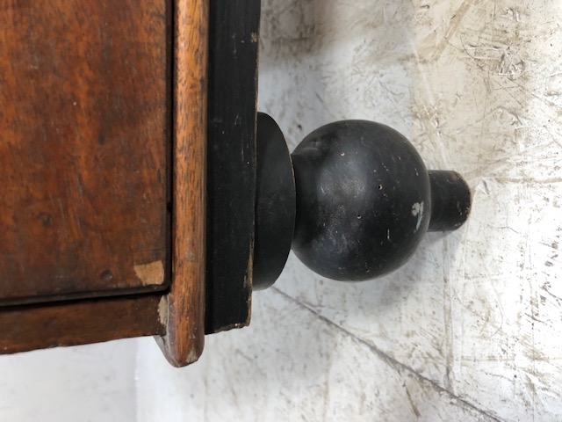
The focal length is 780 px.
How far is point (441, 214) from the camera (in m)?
0.49
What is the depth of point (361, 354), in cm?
60.9
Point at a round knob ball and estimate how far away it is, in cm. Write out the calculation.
Location: (358, 200)
Edge pixels: (355, 280), (362, 120)
Size in the image = √((362 - 355)² + (280 - 120)²) = 160 px
True size ≈ 9.0 cm
Distance = focal length × true size / size in the image = 780 × 9.0 / 160 = 43.9 cm
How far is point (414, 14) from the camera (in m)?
0.54
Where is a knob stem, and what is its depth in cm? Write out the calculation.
Location: (448, 200)
Edge pixels: (448, 170), (449, 230)
Size in the image = √((449 - 448)² + (230 - 170)²) = 60 px
True size ≈ 3.8 cm
Distance = focal length × true size / size in the image = 780 × 3.8 / 60 = 49.4 cm
